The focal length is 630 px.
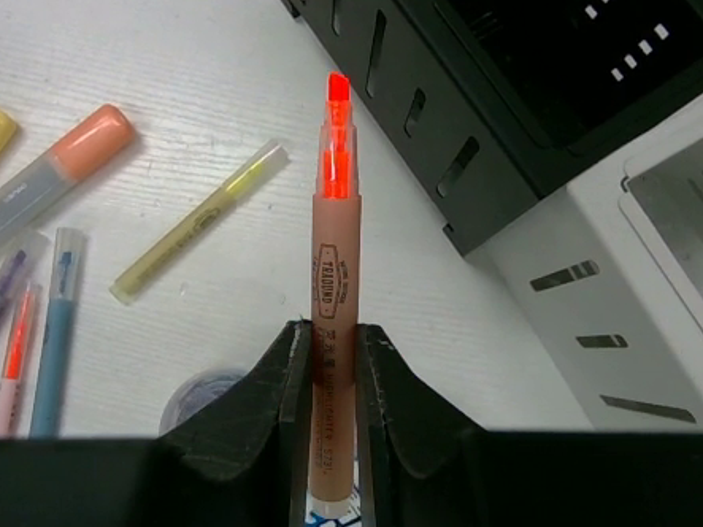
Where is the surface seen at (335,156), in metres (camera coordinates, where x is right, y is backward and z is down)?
(-0.003, -0.133, -0.023)

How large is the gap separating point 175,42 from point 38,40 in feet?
0.259

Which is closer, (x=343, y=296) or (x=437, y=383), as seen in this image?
(x=343, y=296)

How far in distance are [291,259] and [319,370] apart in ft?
0.655

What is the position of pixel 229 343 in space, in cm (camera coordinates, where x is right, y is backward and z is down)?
(-6.4, -32.9, 4.2)

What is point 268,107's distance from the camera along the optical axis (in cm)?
34.8

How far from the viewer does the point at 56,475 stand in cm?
3.2

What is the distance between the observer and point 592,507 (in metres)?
0.032

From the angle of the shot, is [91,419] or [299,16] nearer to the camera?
[91,419]

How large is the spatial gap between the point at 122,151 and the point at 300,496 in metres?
0.280

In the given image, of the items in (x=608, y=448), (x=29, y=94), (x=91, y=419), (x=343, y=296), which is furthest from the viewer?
(x=29, y=94)

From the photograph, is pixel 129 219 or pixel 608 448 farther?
pixel 129 219

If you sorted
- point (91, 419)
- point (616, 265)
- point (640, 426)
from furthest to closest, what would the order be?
point (91, 419), point (640, 426), point (616, 265)

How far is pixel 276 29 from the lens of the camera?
35.6cm

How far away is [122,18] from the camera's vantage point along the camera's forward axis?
1.158 ft

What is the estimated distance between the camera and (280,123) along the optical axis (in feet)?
1.140

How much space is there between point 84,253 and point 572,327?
0.822 ft

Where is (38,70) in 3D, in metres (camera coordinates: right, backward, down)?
(-0.178, -0.347, -0.110)

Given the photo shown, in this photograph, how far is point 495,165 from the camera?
0.229 metres

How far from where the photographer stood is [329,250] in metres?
0.137

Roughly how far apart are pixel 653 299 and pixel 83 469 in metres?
0.213

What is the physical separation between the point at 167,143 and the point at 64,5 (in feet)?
0.347

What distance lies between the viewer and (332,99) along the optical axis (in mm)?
131
